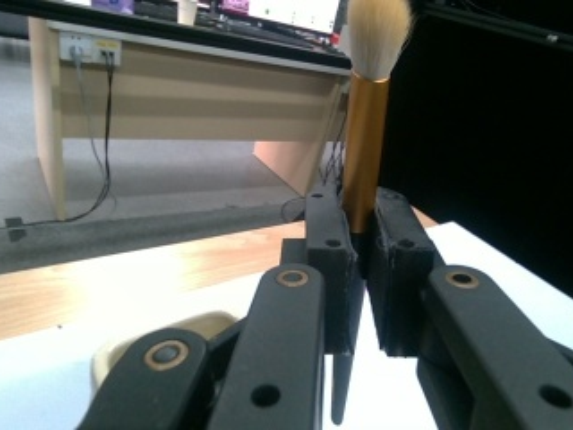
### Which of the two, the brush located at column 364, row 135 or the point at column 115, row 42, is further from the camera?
The point at column 115, row 42, I'd say.

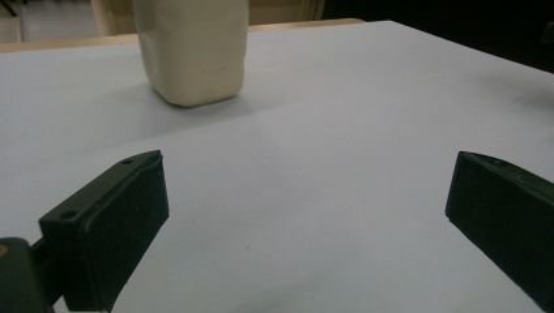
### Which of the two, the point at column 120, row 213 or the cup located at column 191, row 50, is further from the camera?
The cup located at column 191, row 50, I'd say.

